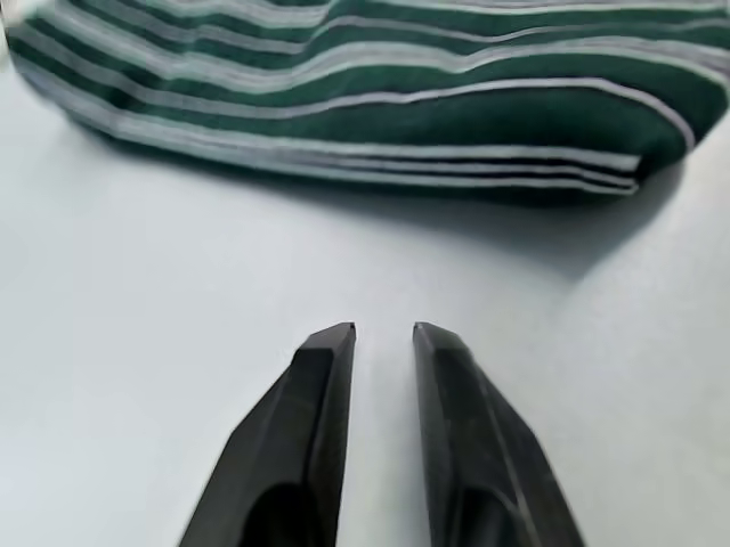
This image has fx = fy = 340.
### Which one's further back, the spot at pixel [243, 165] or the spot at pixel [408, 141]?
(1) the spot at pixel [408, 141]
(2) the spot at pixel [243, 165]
(2)

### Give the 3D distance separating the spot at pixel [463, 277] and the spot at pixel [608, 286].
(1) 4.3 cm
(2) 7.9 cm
(1)

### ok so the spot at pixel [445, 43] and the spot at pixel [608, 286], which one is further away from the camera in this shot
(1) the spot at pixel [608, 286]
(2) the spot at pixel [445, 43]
(2)

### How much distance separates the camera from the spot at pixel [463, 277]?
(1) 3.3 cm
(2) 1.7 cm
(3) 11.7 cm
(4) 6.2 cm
(3)

